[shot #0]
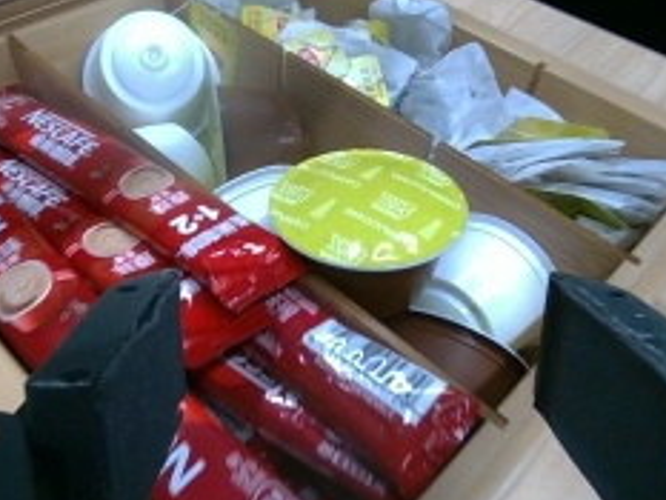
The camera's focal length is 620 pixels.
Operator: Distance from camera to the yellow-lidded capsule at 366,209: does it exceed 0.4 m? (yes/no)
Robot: No.
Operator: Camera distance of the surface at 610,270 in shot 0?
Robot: About 0.181 m.
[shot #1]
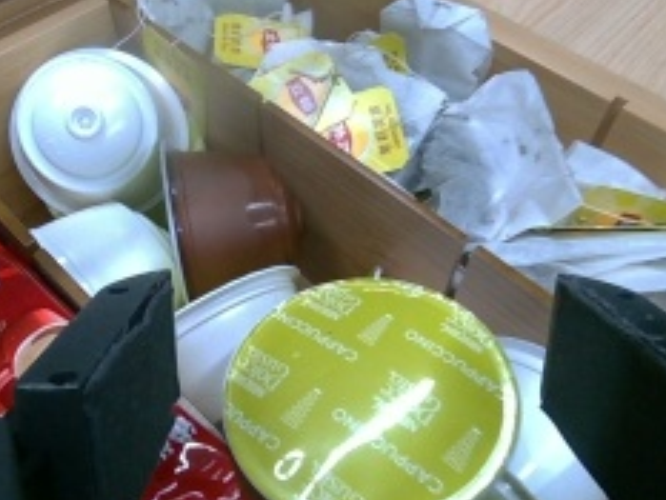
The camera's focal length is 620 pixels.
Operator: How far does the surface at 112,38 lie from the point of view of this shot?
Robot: About 0.200 m.
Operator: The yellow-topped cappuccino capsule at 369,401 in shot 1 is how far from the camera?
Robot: About 0.108 m.
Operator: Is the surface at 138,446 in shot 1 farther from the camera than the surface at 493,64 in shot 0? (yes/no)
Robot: No.
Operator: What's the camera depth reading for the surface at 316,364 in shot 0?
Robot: About 0.145 m.
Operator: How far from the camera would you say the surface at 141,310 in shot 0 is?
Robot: About 0.075 m.
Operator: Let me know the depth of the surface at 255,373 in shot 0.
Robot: About 0.153 m.
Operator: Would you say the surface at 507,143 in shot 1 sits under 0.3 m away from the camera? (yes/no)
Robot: Yes.
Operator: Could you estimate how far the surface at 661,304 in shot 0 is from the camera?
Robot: About 0.268 m.
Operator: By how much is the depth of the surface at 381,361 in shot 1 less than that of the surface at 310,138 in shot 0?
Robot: 0.123 m.
